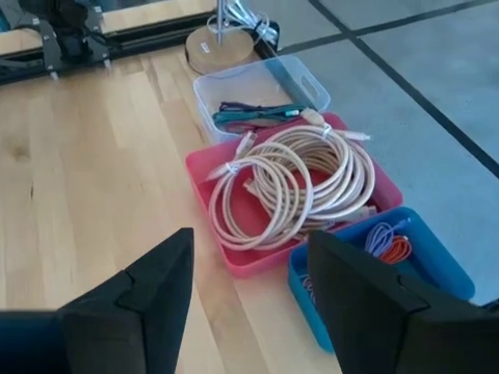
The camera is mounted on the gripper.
Which way is the pink bin located at <210, 156> from the fingertips, left or right, and how far in centimetres? Answer: Left by 2.7 centimetres
I need to know whether the blue plastic bin located at <429, 264> is less than 27 centimetres from the hand's fingertips. (Y/N) Answer: N
What forward distance along the approach axis separates the fingertips from the pink bin located at <210, 156> in centimetres? Answer: 38.3 centimetres
